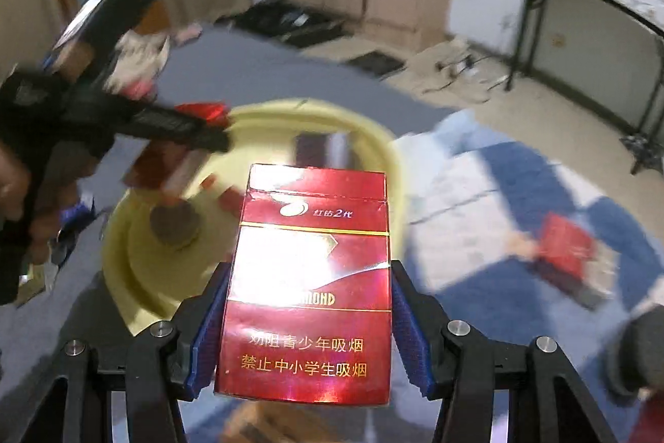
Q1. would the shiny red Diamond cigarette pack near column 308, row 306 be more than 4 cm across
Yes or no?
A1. yes

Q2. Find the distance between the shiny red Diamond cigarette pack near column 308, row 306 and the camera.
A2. That's 10.0 cm.

